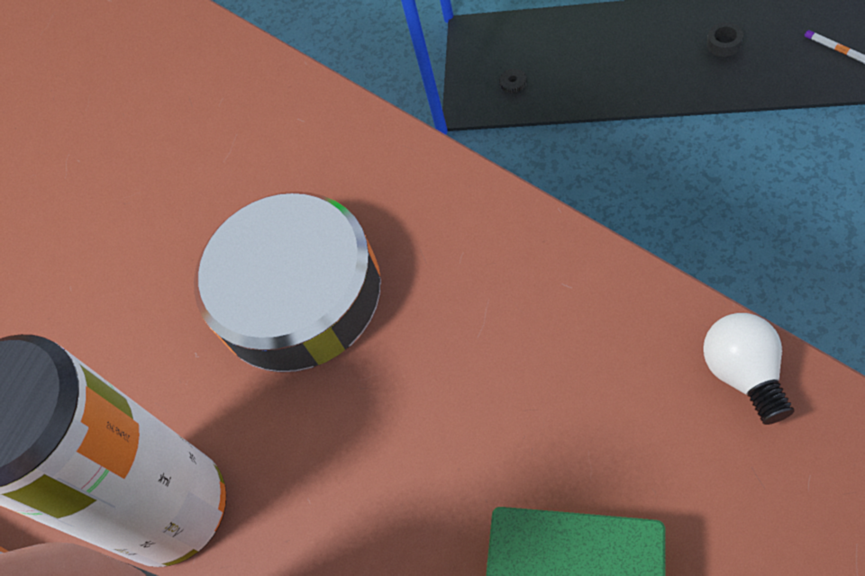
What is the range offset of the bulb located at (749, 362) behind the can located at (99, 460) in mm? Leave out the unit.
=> 60
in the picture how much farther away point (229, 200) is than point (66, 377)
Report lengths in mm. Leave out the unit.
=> 193
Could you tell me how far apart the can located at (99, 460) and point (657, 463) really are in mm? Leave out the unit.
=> 220
